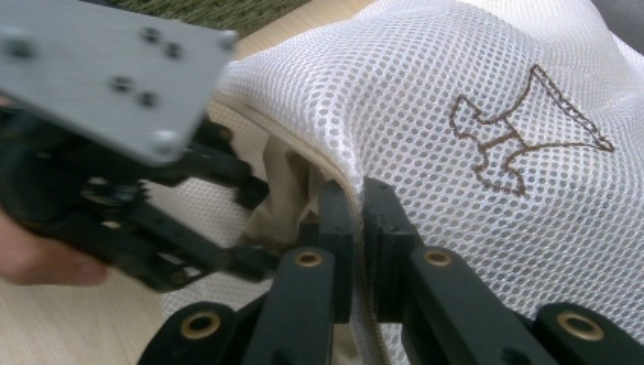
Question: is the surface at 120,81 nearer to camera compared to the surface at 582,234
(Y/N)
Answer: Y

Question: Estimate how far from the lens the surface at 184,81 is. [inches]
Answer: Approx. 3.7 inches

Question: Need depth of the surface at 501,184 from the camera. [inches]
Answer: Approx. 5.4 inches

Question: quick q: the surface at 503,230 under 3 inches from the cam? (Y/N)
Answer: N

